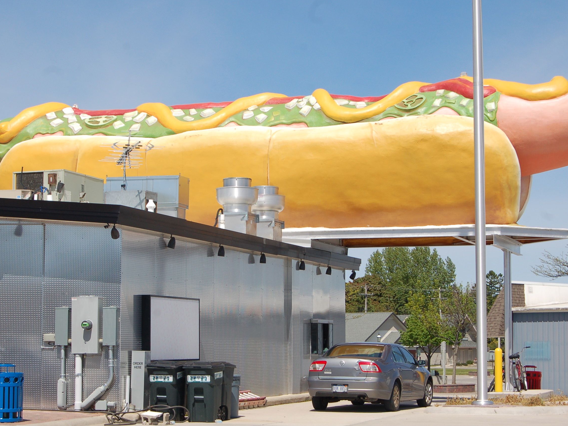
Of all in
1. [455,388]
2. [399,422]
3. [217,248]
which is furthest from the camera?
[455,388]

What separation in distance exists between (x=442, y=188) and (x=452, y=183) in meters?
0.33

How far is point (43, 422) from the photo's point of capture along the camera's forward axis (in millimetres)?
13344

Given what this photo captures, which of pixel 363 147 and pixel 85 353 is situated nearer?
pixel 85 353

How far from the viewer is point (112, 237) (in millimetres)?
15256

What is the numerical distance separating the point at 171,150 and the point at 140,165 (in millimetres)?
1143

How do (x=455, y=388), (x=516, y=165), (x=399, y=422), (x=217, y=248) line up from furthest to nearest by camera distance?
(x=455, y=388)
(x=516, y=165)
(x=217, y=248)
(x=399, y=422)

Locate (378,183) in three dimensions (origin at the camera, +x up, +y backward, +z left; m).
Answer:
(0.90, -25.02, -2.89)

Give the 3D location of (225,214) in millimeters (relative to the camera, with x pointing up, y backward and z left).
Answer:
(-31, -22307, 1608)

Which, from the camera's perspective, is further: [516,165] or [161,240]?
[516,165]

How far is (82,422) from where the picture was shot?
13.8m

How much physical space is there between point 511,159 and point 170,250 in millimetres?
11548

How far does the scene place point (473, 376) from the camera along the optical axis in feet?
187

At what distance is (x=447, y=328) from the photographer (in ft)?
176

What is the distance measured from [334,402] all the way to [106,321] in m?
7.32

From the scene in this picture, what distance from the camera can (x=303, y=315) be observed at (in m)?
23.6

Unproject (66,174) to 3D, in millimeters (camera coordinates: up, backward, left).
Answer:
(936, -19759, 5287)

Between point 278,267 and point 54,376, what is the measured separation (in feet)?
26.5

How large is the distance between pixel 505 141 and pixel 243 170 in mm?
8137

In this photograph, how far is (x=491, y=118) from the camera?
24.8 metres

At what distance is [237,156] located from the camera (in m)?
26.3

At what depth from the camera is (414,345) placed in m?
57.3

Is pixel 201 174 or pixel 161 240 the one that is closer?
pixel 161 240
